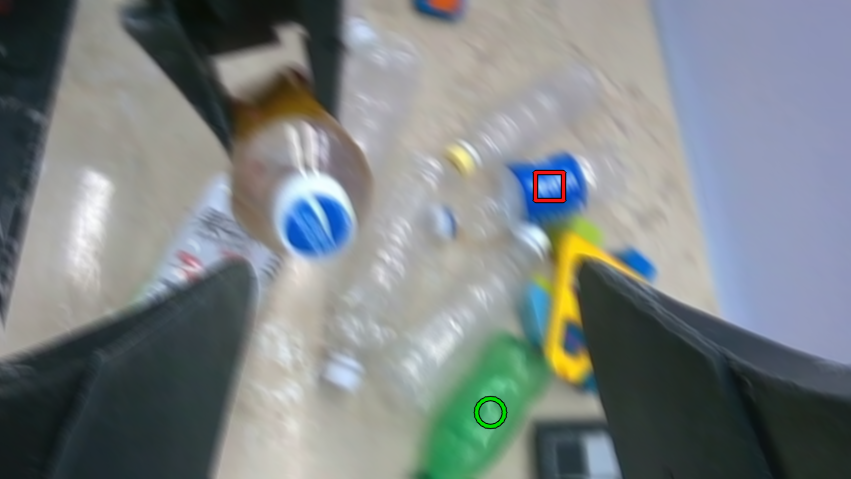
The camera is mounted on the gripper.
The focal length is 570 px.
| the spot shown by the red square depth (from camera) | 22.0 inches |
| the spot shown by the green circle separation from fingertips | 13.7 inches |
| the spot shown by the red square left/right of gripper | right |
